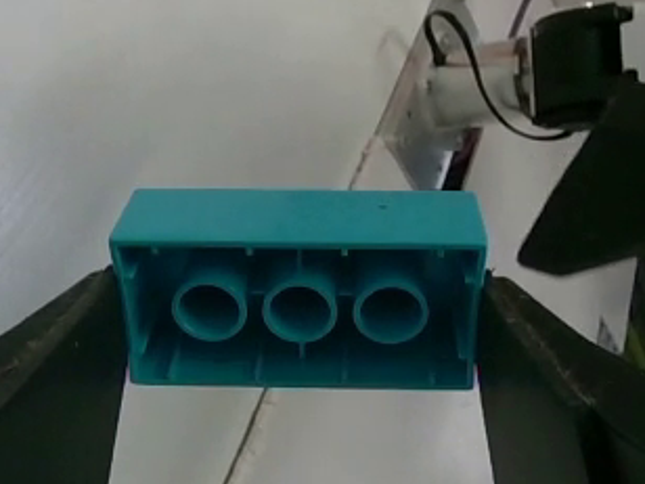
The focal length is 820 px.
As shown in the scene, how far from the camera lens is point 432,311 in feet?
0.49

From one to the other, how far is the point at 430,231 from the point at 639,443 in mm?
70

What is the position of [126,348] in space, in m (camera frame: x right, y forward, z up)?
(-0.034, 0.146, -0.018)

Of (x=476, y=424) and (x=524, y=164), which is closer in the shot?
(x=476, y=424)

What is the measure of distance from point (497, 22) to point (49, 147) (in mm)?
546

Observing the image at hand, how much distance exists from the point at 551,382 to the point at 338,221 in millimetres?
57

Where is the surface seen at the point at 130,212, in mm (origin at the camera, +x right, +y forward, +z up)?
(-34, 146, 5)

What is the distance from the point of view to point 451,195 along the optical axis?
0.491 feet

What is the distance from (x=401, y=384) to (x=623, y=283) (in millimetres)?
1019

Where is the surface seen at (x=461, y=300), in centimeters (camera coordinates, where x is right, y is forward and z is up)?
(2.5, 14.6, -1.0)

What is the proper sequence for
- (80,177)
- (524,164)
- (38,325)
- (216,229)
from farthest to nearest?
(524,164) > (80,177) > (216,229) > (38,325)

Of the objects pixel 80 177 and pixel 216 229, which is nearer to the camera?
pixel 216 229

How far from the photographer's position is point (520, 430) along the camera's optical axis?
11.3 centimetres

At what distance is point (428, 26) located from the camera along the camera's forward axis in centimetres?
66.2

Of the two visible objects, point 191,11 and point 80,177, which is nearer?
point 80,177

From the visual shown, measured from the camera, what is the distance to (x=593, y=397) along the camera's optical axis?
0.288ft

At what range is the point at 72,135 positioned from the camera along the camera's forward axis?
37.7cm

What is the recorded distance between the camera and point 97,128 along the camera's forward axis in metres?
0.39

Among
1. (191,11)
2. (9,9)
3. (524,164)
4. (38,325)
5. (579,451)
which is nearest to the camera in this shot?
(579,451)

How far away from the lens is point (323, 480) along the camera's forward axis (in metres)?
0.52

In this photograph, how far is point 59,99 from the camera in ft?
1.22

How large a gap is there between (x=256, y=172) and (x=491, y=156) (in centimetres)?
33.8

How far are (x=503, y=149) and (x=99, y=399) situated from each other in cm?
69.7
